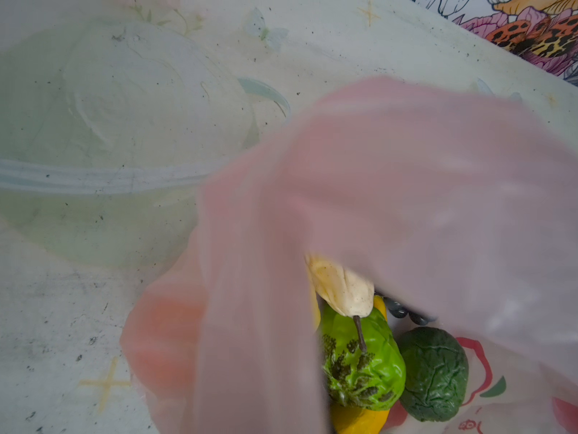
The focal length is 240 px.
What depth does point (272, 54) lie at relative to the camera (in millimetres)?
250

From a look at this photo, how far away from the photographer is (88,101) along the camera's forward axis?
18.9 centimetres

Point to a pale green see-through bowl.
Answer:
(102, 169)

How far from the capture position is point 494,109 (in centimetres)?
34.7

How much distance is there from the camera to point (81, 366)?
16.6cm

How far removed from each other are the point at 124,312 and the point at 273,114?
0.656 feet

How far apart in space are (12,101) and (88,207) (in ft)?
0.289

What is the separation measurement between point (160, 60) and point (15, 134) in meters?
0.117

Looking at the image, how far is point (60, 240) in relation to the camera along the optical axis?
0.172 m

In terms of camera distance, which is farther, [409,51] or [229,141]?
[409,51]

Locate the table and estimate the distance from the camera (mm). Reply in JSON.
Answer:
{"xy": [46, 339], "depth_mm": 162}

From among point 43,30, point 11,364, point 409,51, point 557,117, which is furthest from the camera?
point 557,117

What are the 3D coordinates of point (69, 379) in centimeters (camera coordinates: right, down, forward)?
(-14.4, 10.0, 16.3)

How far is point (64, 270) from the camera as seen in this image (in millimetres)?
170

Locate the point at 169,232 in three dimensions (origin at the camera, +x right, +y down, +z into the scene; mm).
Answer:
(-95, 11, 194)

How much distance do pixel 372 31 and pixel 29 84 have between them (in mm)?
349

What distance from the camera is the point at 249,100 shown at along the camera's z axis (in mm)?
234

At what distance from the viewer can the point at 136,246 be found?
0.186 m

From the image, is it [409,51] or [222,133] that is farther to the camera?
[409,51]
